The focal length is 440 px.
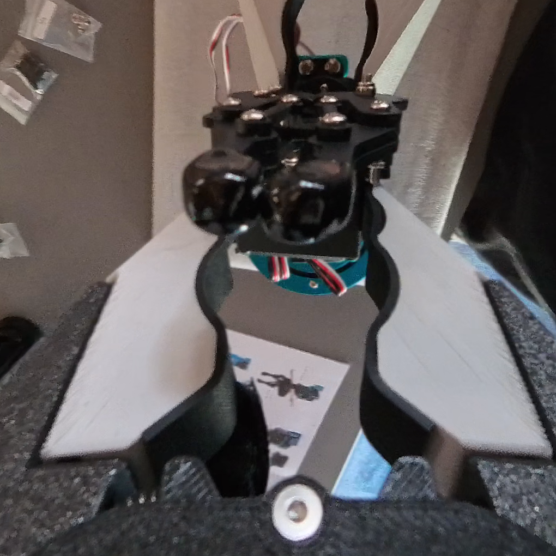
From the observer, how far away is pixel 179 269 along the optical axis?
0.316 feet

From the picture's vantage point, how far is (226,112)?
0.381ft

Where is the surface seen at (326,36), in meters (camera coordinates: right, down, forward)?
(0.039, -0.199, 0.334)

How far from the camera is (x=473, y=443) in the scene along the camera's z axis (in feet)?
0.212

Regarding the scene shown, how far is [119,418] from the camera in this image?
2.76 inches

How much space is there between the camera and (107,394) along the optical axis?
0.073m

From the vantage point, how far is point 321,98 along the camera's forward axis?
0.118 metres

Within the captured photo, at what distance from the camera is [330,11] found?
1.066 feet

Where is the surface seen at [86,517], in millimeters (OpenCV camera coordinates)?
(-23, 29, 60)

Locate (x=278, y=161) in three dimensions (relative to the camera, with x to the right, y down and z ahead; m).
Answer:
(0.000, -0.029, 0.102)

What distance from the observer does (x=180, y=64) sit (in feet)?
1.173

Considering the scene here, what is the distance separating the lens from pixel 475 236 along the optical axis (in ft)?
1.301
